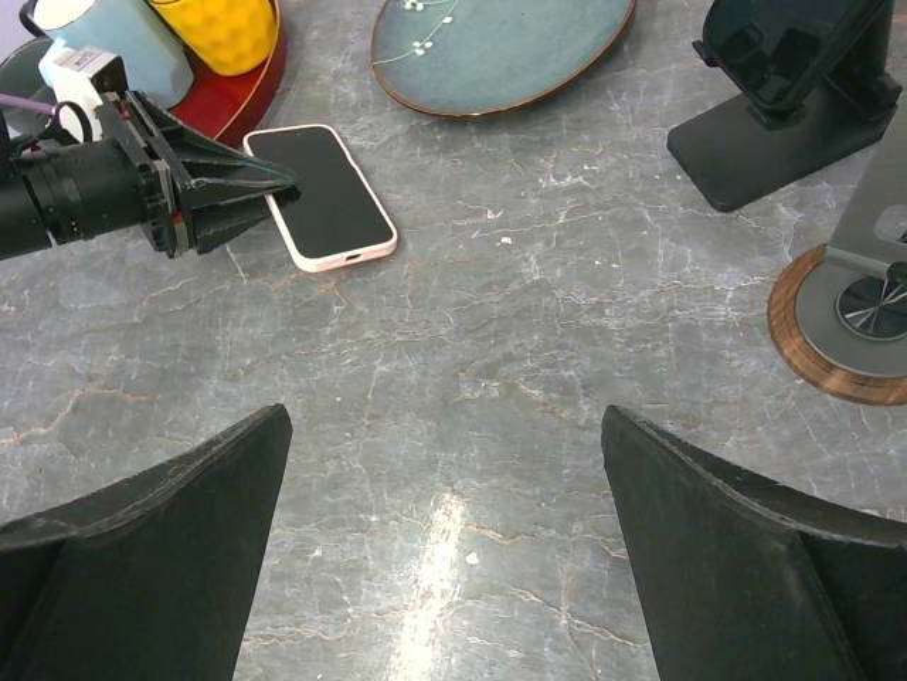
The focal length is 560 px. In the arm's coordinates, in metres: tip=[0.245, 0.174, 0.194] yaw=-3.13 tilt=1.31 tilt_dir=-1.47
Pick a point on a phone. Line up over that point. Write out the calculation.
Phone: at (329, 192)
Spot straight below the gripper: (553, 506)
Offset right in the image ~ -0.139 m
Offset up in the image ~ 0.226 m
Image right, in the arm's axes = (cos(yaw), sin(yaw)) = (cos(-3.13), sin(-3.13)) = (-1.000, -0.012)
Image up, in the arm's axes = (-sin(yaw), cos(yaw)) = (0.012, -1.000)
Move = offset right * image right + offset up * image up = -0.139 * (-1.000, -0.012) + 0.226 * (0.012, -1.000) = (0.142, -0.224) m
New position = tip + move = (0.245, 0.174) + (0.142, -0.224) = (0.387, -0.050) m
Distance to move = sqrt(0.142**2 + (-0.224)**2) = 0.265 m
Lined up before the move (within 0.02 m)? 0.265 >= 0.02, so no
